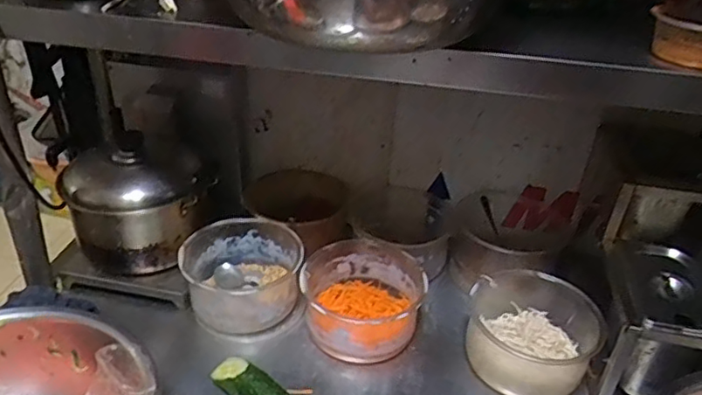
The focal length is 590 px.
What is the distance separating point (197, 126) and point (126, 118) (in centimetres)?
12.7

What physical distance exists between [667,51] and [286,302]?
1.909ft

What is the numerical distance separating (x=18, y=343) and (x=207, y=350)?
9.21 inches

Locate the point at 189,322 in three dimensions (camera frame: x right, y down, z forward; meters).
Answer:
(-0.238, 0.184, 0.872)

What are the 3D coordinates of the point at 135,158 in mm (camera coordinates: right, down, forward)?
(-322, -58, 884)

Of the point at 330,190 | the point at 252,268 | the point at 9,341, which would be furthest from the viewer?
the point at 330,190

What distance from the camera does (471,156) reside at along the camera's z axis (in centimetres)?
100.5

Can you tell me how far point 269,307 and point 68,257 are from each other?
0.34 m

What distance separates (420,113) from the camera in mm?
927

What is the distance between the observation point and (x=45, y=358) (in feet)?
2.40

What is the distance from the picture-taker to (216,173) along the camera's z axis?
1041mm

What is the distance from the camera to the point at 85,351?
2.374 feet

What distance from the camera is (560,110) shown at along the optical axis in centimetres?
84.2

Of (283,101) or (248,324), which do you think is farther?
(283,101)

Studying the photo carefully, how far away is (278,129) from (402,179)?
9.45 inches

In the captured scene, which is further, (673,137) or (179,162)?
(179,162)

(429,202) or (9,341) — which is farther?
(429,202)

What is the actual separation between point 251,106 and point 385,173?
0.27 m

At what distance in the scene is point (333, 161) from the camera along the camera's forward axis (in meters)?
1.07

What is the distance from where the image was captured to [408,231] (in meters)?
1.09

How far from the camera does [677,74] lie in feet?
1.97

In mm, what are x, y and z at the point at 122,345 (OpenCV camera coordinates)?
(-265, 172, 685)

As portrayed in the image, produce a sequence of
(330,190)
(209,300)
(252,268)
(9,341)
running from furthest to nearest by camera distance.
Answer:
(330,190) → (252,268) → (209,300) → (9,341)
